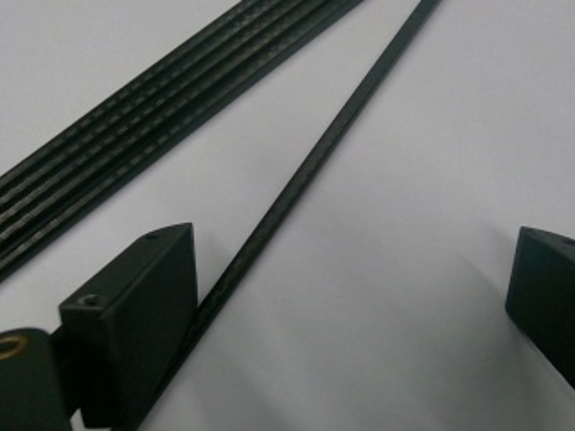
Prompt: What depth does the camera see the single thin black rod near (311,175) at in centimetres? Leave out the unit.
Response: 12

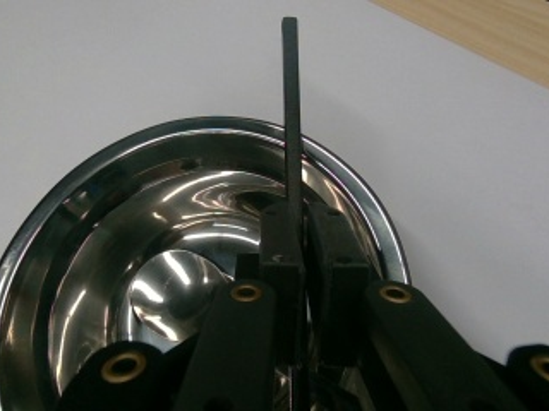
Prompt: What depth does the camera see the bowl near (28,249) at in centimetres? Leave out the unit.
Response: 13

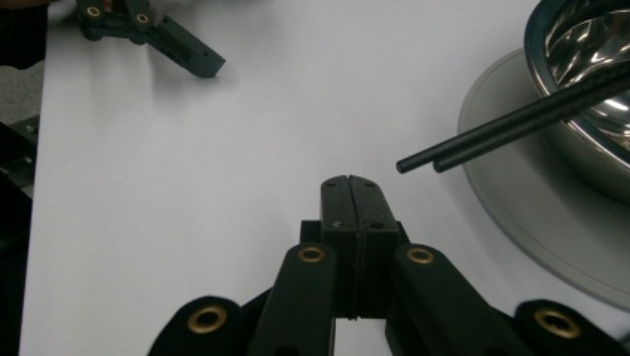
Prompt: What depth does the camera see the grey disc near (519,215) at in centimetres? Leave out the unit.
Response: 14

